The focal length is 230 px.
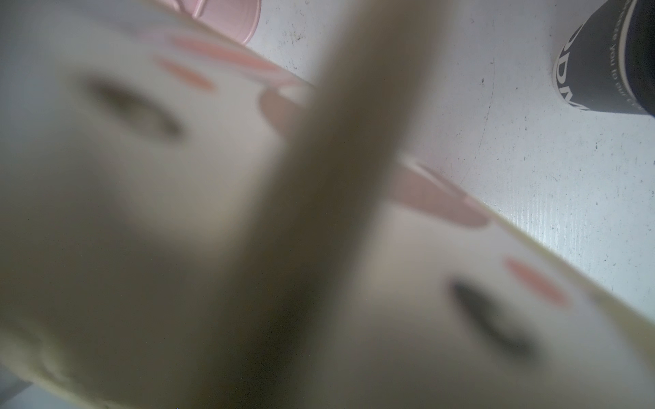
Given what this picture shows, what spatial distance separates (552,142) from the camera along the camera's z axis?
0.202 meters

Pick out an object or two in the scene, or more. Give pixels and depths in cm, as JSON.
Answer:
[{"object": "takeout coffee", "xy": [602, 56], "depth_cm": 12.8}]

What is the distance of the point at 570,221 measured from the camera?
21.6 cm

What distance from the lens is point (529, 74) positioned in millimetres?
192

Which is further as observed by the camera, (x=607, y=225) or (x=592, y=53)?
(x=607, y=225)

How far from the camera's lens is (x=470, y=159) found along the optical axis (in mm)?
225

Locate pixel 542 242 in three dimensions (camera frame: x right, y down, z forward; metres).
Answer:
(0.194, 0.026, 0.230)

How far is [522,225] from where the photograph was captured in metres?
0.230

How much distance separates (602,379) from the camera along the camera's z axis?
0.094m

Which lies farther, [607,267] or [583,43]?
[607,267]

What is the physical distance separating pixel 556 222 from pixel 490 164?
0.082 m

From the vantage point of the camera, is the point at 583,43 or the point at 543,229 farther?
the point at 543,229

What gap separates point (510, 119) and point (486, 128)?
1.9 cm

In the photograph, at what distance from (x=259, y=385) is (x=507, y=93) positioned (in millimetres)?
260

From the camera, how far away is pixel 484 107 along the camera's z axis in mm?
209

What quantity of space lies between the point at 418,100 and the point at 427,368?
22.1 cm

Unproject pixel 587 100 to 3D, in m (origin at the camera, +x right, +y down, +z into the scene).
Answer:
(0.163, -0.073, 0.156)

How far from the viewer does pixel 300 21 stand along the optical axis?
0.757 ft
